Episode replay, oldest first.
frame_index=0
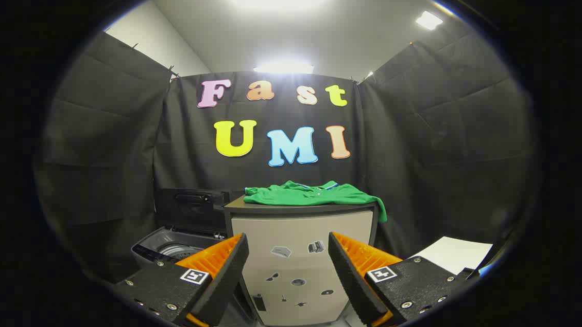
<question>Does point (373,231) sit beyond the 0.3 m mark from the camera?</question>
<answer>Yes</answer>
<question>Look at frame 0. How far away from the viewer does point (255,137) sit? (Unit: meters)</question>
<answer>1.218 m</answer>
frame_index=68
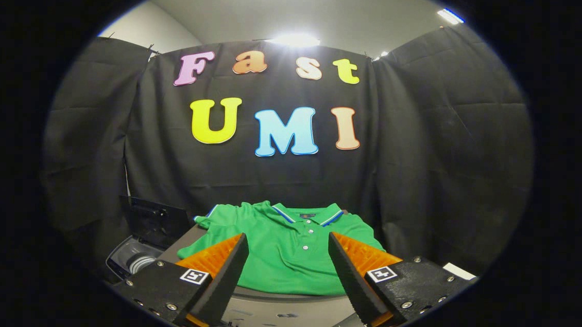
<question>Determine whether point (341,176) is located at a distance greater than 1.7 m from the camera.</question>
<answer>No</answer>
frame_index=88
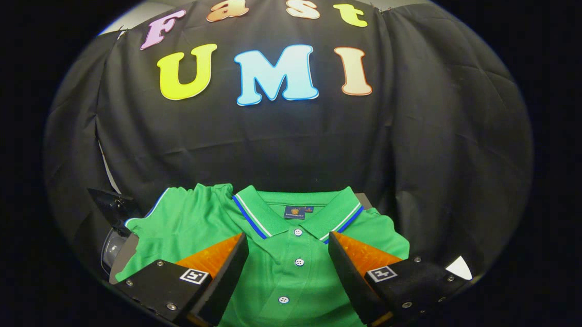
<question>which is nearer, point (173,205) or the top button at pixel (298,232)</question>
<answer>The top button at pixel (298,232)</answer>
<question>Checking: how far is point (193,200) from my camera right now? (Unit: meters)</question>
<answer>0.234 m</answer>
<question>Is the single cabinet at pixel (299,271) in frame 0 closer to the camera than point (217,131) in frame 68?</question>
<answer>Yes</answer>
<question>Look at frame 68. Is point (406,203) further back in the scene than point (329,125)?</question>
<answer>No</answer>
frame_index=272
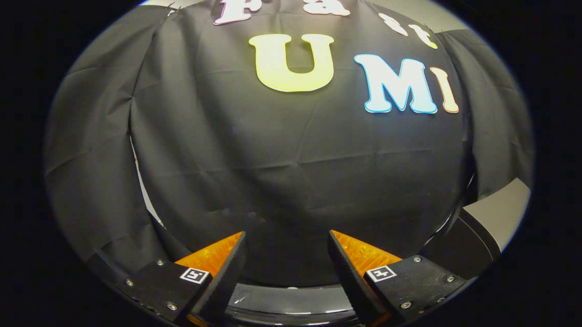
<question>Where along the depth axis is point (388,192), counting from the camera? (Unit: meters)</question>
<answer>0.586 m</answer>
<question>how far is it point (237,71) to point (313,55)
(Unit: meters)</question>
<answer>0.288 m</answer>
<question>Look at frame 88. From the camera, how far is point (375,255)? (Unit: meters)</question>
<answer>0.093 m</answer>
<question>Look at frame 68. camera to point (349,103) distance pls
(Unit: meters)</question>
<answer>0.959 m</answer>
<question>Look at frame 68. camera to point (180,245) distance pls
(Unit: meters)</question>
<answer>0.230 m</answer>
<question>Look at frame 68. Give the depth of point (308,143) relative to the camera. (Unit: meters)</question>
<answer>0.935 m</answer>
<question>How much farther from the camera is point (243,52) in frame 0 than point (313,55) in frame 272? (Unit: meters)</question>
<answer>1.589 m</answer>
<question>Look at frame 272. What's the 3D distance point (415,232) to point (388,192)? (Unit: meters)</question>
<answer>0.388 m</answer>
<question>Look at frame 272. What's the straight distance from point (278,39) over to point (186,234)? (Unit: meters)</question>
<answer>0.935 m</answer>
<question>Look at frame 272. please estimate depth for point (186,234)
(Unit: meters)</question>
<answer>0.506 m</answer>
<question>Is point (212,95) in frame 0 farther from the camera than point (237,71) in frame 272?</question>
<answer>Yes</answer>
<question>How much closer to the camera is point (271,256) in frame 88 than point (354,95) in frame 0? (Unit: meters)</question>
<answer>1.225 m</answer>
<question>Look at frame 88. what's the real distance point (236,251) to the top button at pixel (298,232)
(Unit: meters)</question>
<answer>0.084 m</answer>
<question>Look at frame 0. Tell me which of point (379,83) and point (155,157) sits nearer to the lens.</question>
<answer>Point (155,157)</answer>
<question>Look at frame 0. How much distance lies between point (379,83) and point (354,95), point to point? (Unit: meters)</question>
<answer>0.329 m</answer>
